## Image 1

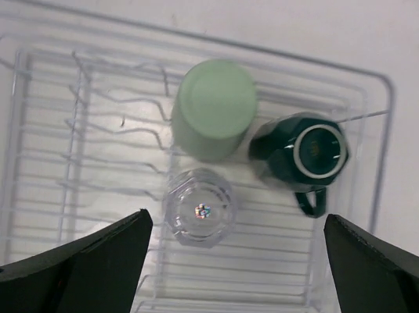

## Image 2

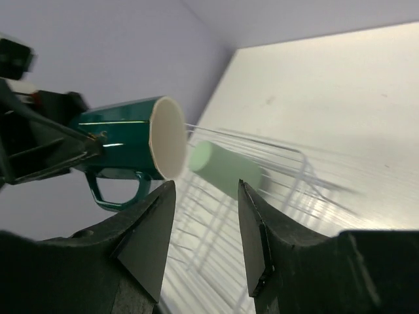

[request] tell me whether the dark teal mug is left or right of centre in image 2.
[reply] left
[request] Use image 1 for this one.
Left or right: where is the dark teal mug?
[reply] right
